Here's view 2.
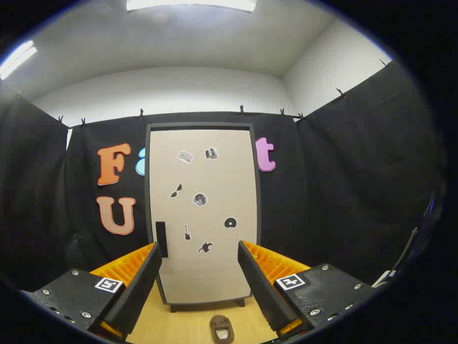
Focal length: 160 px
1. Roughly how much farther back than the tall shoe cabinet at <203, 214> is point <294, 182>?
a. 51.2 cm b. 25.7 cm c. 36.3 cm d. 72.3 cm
d
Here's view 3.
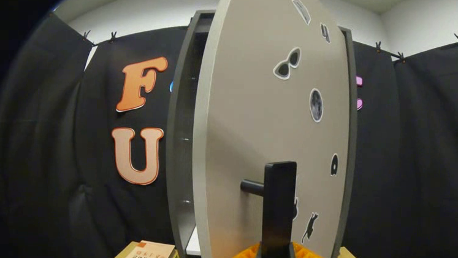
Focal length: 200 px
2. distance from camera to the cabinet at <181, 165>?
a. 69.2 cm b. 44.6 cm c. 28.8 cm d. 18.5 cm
b
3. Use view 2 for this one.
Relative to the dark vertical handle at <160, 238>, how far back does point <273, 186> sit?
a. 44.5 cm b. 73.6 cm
b
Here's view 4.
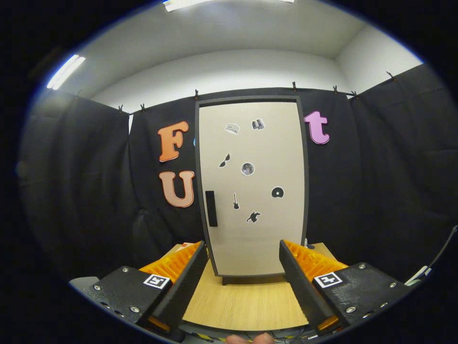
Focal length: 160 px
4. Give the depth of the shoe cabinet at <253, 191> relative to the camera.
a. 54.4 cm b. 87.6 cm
a
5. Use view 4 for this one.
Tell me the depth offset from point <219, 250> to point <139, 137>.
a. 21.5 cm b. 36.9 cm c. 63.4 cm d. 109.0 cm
c
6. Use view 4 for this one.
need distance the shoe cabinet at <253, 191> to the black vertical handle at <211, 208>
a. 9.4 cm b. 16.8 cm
b
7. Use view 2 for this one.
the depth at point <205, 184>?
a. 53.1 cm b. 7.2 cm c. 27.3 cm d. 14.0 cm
a
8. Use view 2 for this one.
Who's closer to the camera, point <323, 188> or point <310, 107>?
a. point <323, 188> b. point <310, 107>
a
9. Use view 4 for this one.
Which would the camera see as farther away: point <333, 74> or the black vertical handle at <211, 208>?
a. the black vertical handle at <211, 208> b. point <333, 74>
b
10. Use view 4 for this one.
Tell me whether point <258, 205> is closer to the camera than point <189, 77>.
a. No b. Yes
b
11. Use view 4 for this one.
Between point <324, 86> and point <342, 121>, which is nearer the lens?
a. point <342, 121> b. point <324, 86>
a
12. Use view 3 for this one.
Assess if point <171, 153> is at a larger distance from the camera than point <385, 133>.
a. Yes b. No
b
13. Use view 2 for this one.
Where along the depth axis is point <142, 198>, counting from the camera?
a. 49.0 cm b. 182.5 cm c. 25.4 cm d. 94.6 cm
d
